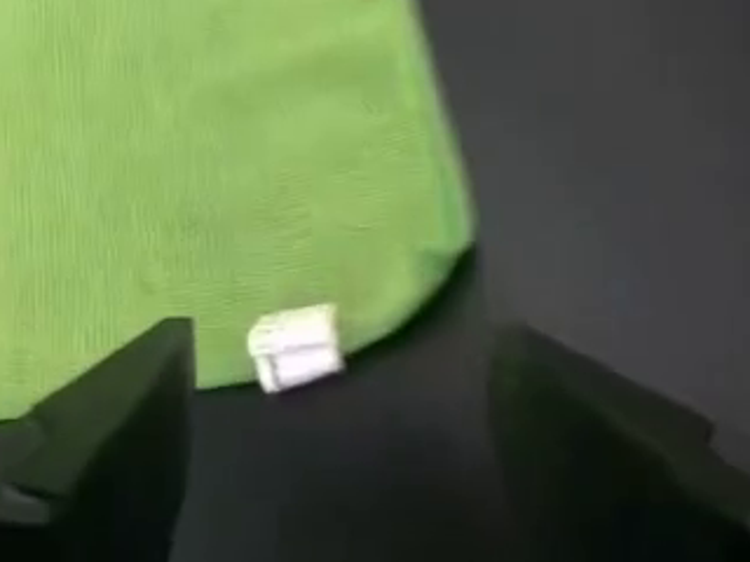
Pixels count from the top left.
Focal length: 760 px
Prompt: Can you estimate how wide the small white tag near [294, 350] actually is? (in centimeters)
Response: about 2.4 cm

